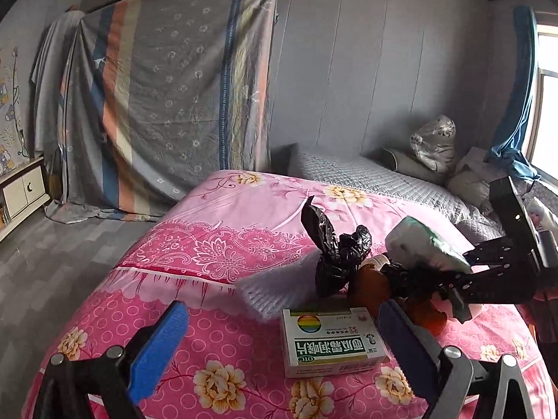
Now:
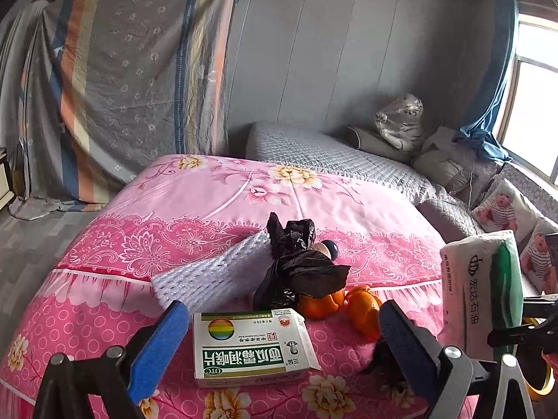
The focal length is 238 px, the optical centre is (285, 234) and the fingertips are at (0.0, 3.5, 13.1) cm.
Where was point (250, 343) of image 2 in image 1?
[336, 335]
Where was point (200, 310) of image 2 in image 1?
[286, 307]
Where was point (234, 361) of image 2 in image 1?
[324, 350]
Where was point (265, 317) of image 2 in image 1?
[345, 314]
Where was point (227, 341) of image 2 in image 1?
[316, 333]
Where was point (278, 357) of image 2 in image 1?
[360, 347]
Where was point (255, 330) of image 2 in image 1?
[339, 324]
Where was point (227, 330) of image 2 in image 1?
[315, 324]
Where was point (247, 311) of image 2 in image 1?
[328, 309]
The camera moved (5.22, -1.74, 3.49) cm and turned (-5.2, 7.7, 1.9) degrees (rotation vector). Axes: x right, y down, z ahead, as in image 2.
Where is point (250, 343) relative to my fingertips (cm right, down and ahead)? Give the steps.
In image 1: (336, 335)
Lens distortion: too large to triangulate
Depth ≈ 18.7 cm
Right of the camera ≈ -3.0 cm
Down from the camera ≈ 9.3 cm
From the fingertips = (right, down, depth) − fingertips = (-3.0, 9.3, 18.7) − (0.0, 3.5, 13.1) = (-3.0, 5.8, 5.6) cm
Would the fingertips close on that exact spot? no
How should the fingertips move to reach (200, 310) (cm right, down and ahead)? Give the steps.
In image 1: (286, 307)
Lens distortion: too large to triangulate
Depth ≈ 20.4 cm
Right of the camera ≈ -7.9 cm
Down from the camera ≈ 7.1 cm
From the fingertips = (right, down, depth) − fingertips = (-7.9, 7.1, 20.4) − (0.0, 3.5, 13.1) = (-7.9, 3.6, 7.3) cm
Would the fingertips close on that exact spot? no
